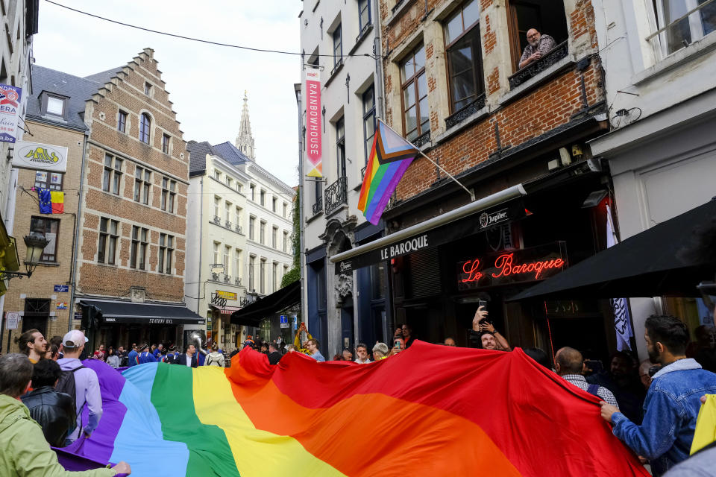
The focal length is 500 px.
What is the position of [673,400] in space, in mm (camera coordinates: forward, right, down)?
(2641, 1673, 859)

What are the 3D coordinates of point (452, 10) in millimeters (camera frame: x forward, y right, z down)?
(9781, 1852, -4472)

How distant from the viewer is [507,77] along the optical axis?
8.12 meters

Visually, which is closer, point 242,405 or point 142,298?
point 242,405

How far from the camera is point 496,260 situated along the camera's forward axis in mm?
8242

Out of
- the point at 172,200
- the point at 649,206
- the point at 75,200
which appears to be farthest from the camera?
the point at 172,200

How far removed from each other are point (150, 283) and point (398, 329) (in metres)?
21.2

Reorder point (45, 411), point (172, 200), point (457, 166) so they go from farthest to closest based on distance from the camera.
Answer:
point (172, 200)
point (457, 166)
point (45, 411)

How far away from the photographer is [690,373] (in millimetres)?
2697

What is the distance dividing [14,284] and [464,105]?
66.8ft

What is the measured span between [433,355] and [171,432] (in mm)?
3841

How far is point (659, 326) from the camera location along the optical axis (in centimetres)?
293

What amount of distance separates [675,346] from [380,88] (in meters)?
10.2

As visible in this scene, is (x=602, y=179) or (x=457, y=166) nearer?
(x=602, y=179)

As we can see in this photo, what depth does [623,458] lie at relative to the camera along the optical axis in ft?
9.66

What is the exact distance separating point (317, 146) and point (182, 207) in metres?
17.6

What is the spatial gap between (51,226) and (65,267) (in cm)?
204

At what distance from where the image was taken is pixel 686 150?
539 cm

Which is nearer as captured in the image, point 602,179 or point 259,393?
point 602,179

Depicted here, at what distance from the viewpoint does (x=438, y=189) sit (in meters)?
9.34

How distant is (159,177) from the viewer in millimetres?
28562

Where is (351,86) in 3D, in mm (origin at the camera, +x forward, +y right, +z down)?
(13992, -178, -4282)

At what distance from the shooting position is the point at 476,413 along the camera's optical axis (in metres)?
3.73
